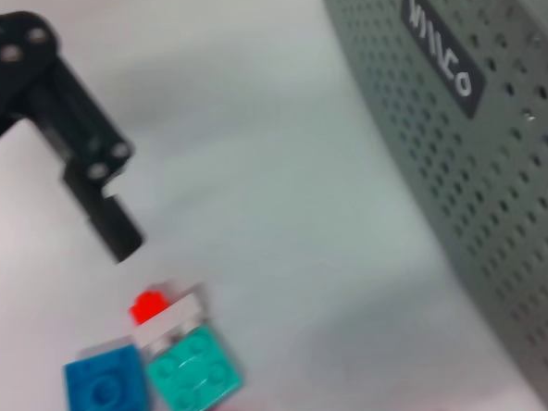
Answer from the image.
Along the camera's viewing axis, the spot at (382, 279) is 0.271 m out.
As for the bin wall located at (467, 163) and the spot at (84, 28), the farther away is the spot at (84, 28).
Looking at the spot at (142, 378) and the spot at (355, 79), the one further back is the spot at (355, 79).
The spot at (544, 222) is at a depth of 0.175 m.
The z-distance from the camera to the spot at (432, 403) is 0.244 m.
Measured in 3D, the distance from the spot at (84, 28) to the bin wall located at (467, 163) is 0.261 m.
